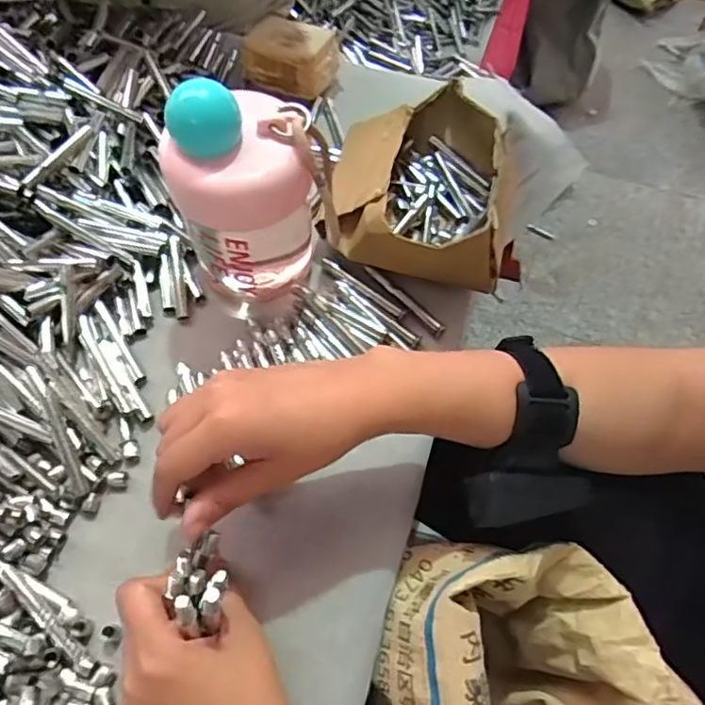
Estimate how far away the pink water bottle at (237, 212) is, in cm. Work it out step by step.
Endpoints: (215, 80), (240, 318)
Physical size ≈ 16.0 cm
Size in pixels = sqrt((240 - 215)^2 + (318 - 80)^2) = 239 px
Focal length ≈ 600 px
Depth = focal length * physical size / size in pixels = 600 * 16.0 / 239 = 40.2 cm
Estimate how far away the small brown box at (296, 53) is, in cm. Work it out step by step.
Endpoints: (240, 58), (339, 58)
Physical size ≈ 9.2 cm
Size in pixels = 339 - 240 = 99 px
Depth = focal length * physical size / size in pixels = 600 * 9.2 / 99 = 55.8 cm
